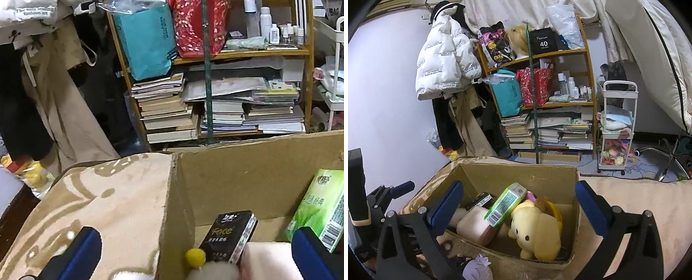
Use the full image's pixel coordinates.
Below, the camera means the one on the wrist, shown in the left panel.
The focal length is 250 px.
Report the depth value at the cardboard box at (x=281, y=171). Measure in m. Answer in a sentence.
Looking through the camera, the cardboard box at (x=281, y=171) is about 0.220 m away.
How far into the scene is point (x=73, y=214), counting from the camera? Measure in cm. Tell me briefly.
Point (x=73, y=214) is at a depth of 34.8 cm.
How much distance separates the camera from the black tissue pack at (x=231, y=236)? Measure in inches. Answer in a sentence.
Looking through the camera, the black tissue pack at (x=231, y=236) is about 8.2 in away.
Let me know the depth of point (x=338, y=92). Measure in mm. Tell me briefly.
The camera is separated from point (x=338, y=92) by 650 mm.
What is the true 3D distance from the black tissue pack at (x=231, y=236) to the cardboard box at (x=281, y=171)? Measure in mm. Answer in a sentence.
Going straight from the black tissue pack at (x=231, y=236) to the cardboard box at (x=281, y=171) covers 78 mm.
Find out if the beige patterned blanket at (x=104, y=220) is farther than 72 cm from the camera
nope
